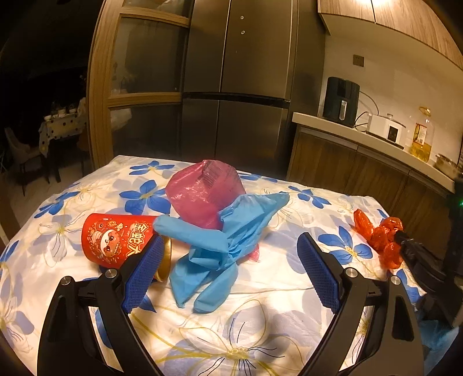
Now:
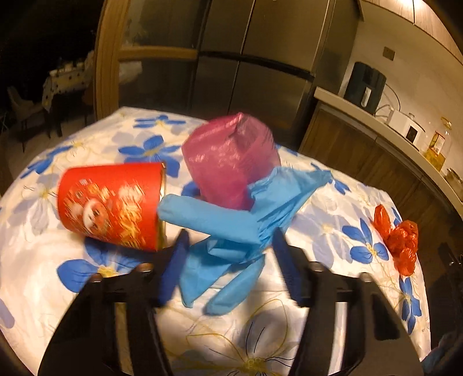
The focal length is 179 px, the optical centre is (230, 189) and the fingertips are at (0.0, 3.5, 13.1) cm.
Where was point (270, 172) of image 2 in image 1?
[234, 200]
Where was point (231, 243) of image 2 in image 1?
[206, 251]
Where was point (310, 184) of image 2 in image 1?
[270, 204]
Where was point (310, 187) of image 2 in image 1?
[271, 207]
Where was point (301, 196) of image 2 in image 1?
[265, 215]
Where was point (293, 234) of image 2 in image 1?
[267, 248]
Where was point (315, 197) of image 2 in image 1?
[290, 215]
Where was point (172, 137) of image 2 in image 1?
[164, 181]
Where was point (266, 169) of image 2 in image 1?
[231, 198]
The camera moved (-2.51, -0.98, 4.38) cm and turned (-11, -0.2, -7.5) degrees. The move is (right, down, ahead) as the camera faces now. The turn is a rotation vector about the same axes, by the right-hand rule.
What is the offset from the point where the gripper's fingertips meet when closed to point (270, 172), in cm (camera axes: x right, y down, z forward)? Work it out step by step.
In image 1: (234, 200)
Lens distortion: small
Without the rotation = (234, 200) rotated by (11, 0.2, 7.5) degrees = (235, 166)
Shift in x = 235 - 270 = -35 px
Pixels from centre = 235 - 230 = 5 px
Depth = (focal length · move right - pixels from centre · move ahead) / shift = (179 · (-2.51) - 5 · 4.38) / (-35) = (-449.29 - 21.9) / (-35) = -471.19 / (-35) = 13.5 cm
Right of the camera = (x - centre x) · depth / focal length = (270 - 230) · 13.5 / 179 = 3.0 cm
Down from the camera = (y - centre y) · depth / focal length = (172 - 189) · 13.5 / 179 = -1.3 cm
From the fingertips = (right, down, depth) - fingertips = (3.0, -1.3, 13.5) - (0.0, 3.5, 13.1) = (3.0, -4.8, 0.4) cm
If I closed now, would that point be between the fingertips? no
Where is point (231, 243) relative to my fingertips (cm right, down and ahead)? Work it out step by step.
In image 1: (206, 251)
Lens distortion: too large to triangulate
Estimated depth ≈ 10.5 cm
Right of the camera = (x - centre x) · depth / focal length = (231 - 230) · 10.5 / 179 = 0.1 cm
Down from the camera = (y - centre y) · depth / focal length = (243 - 189) · 10.5 / 179 = 3.2 cm
From the fingertips = (right, down, depth) - fingertips = (0.1, 3.2, 10.5) - (0.0, 3.5, 13.1) = (0.1, -0.3, -2.6) cm
If I closed now, would that point be between the fingertips? yes
